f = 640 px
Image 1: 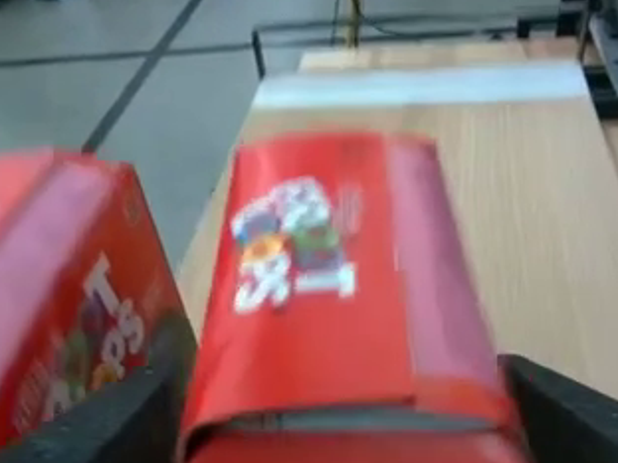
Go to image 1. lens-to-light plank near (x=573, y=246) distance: 10.7 in.
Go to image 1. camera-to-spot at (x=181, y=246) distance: 74.9 in.
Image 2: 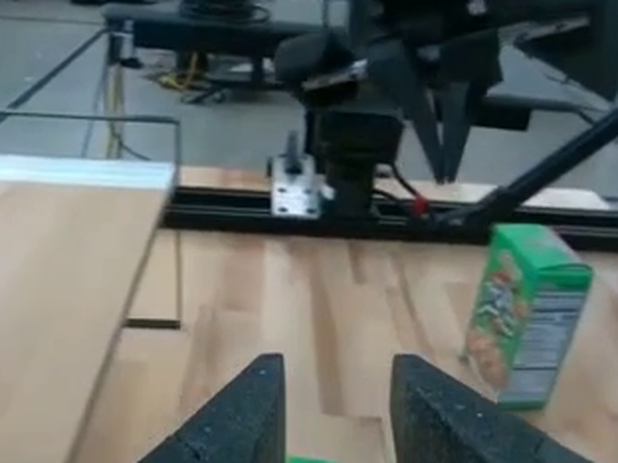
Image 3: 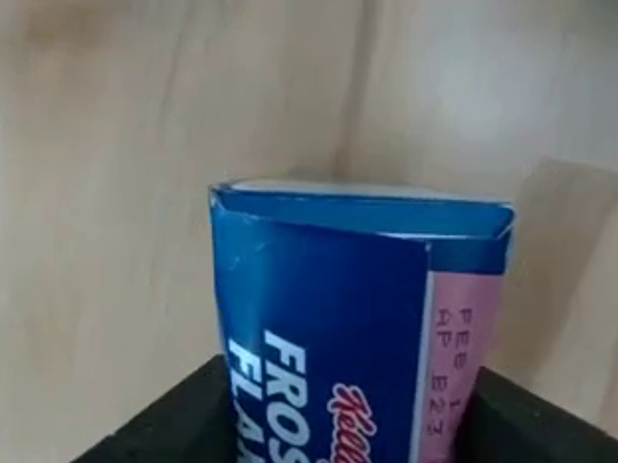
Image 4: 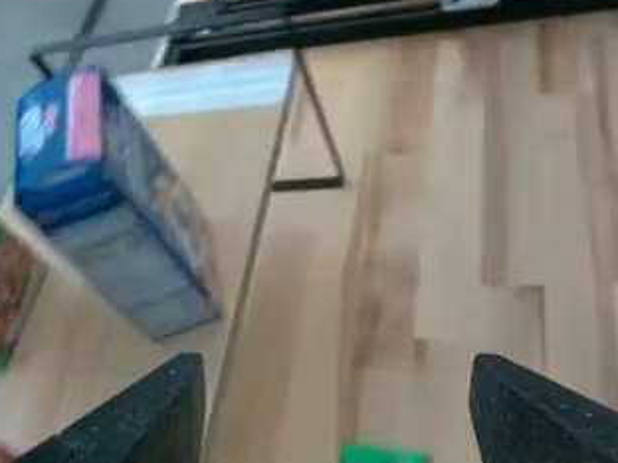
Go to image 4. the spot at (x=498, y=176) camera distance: 20.3 in.
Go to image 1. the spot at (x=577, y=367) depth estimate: 8.9 in.
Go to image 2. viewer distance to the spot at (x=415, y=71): 15.0 in.
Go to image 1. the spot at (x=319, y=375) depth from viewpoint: 3.0 in.
